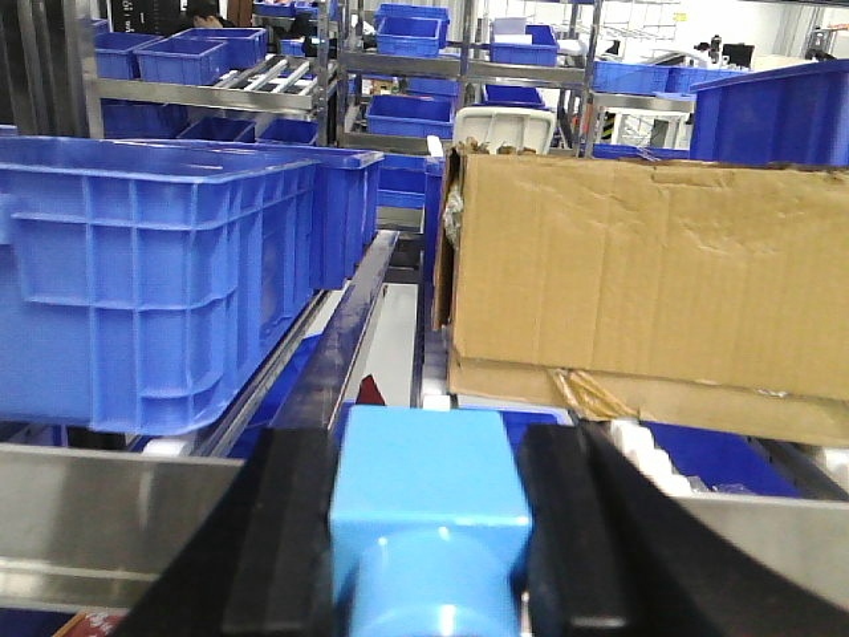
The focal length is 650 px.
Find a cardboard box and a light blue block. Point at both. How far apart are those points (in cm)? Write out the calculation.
Cardboard box: pixel (649, 280), depth ~ 47.6 cm
Light blue block: pixel (427, 504), depth ~ 9.3 cm
Difference in the image plane ~ 16.8 cm
Depth difference = 47.6 - 9.3 = 38.3 cm
Total distance = sqrt(difference in the image plane**2 + depth difference**2) = sqrt(16.8**2 + 38.3**2) = 41.8 cm
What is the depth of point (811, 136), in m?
0.81
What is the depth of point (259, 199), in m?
0.50
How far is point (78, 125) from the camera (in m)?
1.01
